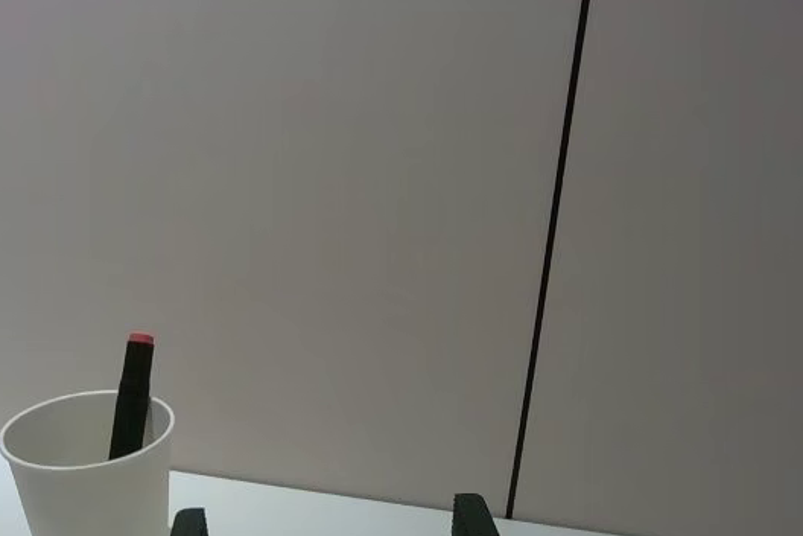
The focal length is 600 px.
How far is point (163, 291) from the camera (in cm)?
44.2
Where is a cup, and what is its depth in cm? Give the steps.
Location: (92, 515)
Endpoints: (30, 531), (168, 482)
Size in pixels = sqrt((168 - 30)^2 + (531 - 482)^2) = 146 px
Physical size: about 7.4 cm
Depth = focal length * physical size / size in pixels = 600 * 7.4 / 146 = 30.4 cm
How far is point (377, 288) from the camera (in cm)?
40.7
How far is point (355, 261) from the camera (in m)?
0.403
